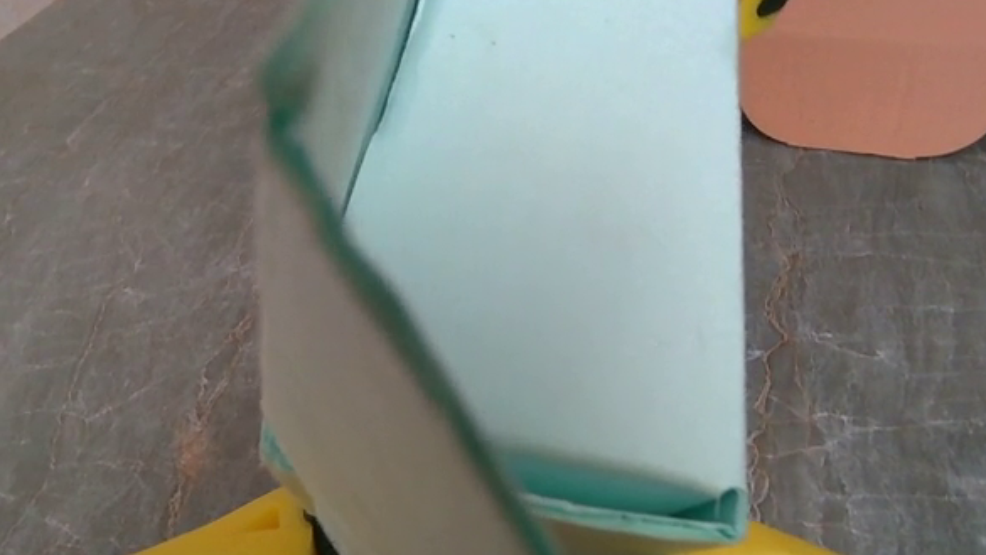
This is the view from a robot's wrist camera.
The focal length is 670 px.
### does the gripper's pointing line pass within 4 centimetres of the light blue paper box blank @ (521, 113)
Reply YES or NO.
NO.

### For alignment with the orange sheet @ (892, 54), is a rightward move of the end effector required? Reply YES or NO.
YES.

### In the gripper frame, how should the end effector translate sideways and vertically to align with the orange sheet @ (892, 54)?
Right 5.3 inches, then up 1.8 inches.

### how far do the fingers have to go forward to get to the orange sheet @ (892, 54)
6.3 inches.

